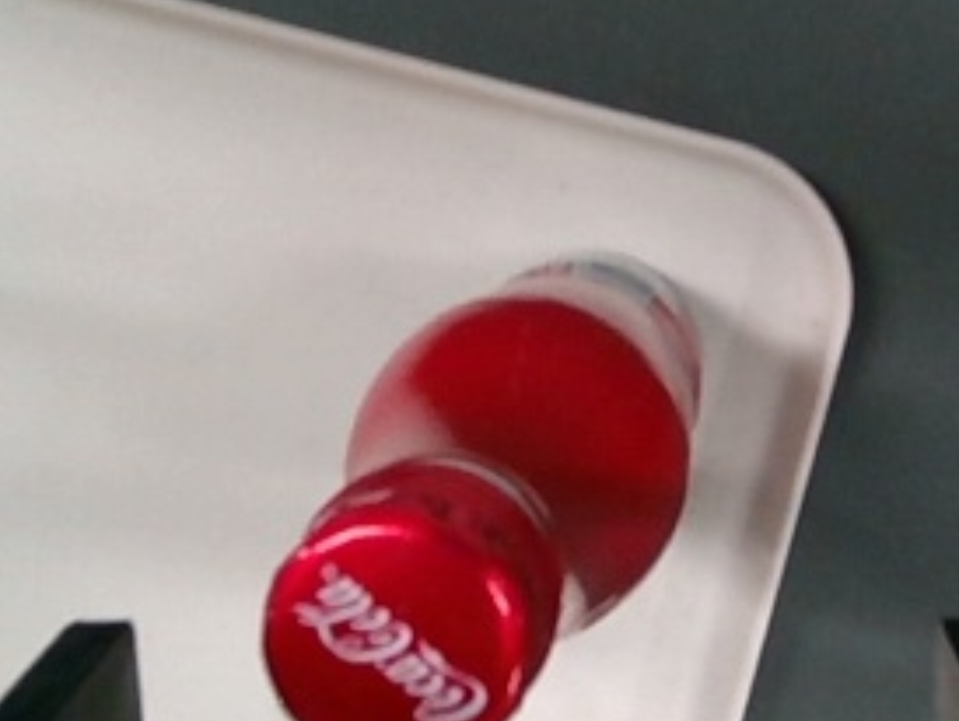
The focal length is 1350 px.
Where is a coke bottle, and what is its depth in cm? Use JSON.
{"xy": [509, 498], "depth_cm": 16.1}
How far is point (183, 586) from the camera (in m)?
0.33
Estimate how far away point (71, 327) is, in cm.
33.4
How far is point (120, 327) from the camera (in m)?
0.33
